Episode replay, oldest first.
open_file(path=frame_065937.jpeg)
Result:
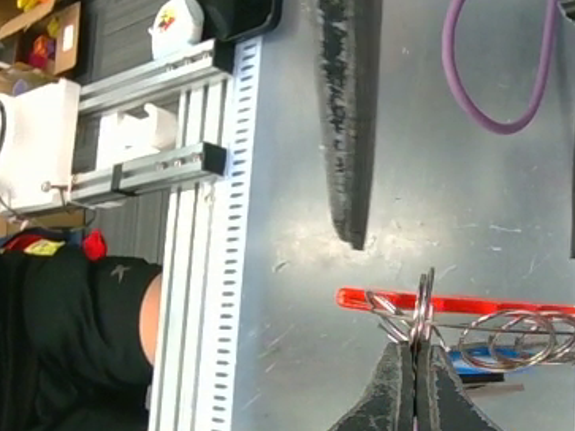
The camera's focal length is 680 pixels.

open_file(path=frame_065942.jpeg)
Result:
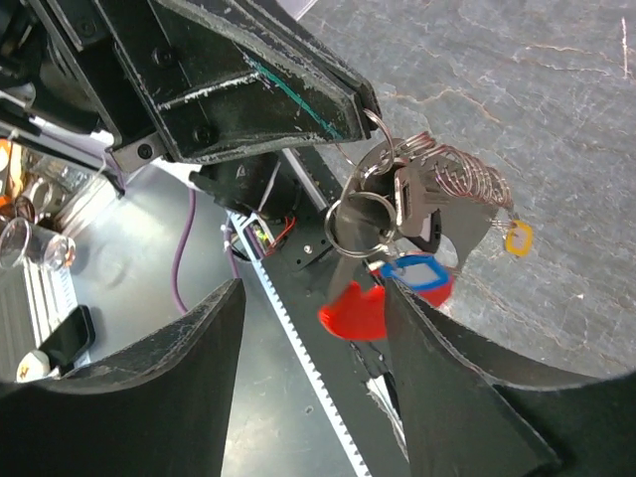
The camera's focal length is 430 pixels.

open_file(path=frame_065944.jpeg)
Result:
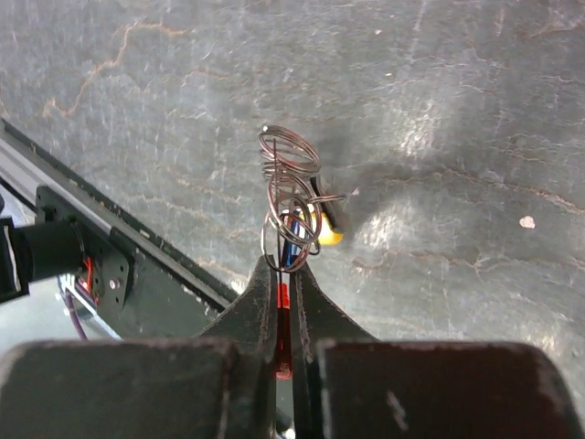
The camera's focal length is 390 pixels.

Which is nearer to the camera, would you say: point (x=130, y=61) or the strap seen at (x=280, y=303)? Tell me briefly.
I'd say the strap seen at (x=280, y=303).

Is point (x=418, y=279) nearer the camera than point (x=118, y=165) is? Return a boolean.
True

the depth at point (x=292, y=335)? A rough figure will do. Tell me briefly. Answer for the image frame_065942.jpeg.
About 52cm.

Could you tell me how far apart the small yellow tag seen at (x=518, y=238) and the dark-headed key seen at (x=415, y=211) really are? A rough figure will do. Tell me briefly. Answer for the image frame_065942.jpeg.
Estimated: 33cm.

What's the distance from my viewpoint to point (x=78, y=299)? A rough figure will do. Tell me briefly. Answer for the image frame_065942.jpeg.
About 74cm.

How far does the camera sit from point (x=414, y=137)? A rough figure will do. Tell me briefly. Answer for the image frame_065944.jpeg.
The camera is 23cm from point (x=414, y=137).

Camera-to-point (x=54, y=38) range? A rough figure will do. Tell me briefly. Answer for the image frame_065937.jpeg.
That's 276cm.

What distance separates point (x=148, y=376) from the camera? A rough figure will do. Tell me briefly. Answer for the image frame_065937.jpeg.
Around 86cm.

